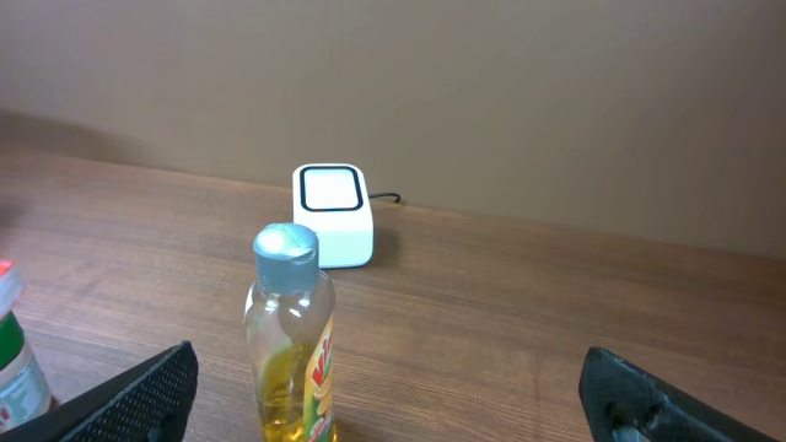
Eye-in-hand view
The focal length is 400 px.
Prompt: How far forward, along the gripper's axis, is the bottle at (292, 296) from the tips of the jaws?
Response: Still 8.9 cm.

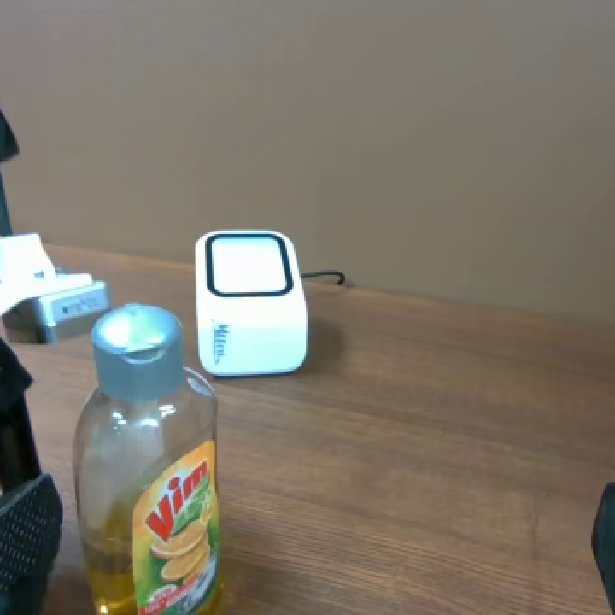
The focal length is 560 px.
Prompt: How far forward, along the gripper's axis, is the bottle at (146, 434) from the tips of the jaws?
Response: Still 8.9 cm.

